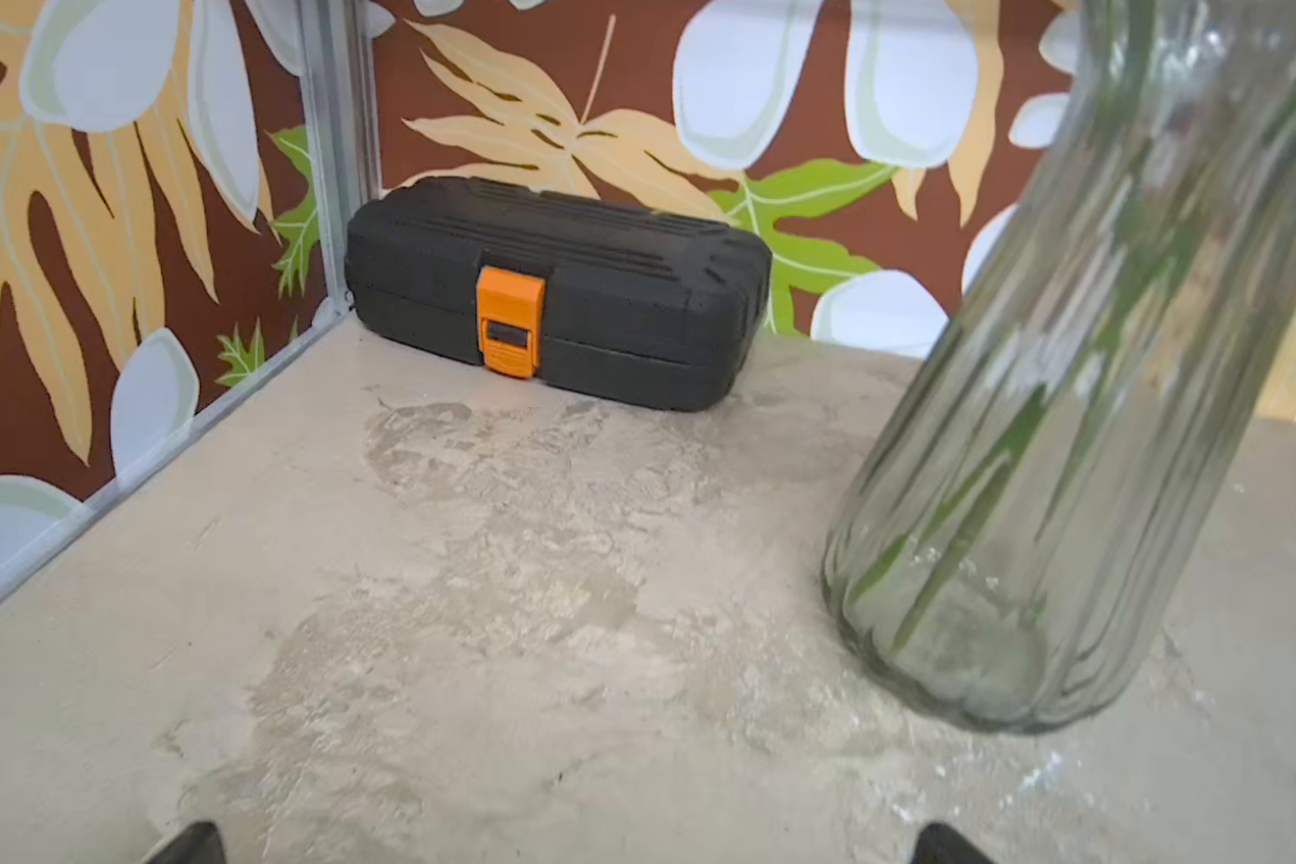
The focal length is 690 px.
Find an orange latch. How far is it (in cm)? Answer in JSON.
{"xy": [508, 291], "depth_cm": 36.7}
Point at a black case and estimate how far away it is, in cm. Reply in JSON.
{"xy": [658, 283], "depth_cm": 35.3}
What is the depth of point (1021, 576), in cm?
20.0
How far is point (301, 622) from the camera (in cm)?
24.9
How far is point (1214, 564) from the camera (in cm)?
31.3
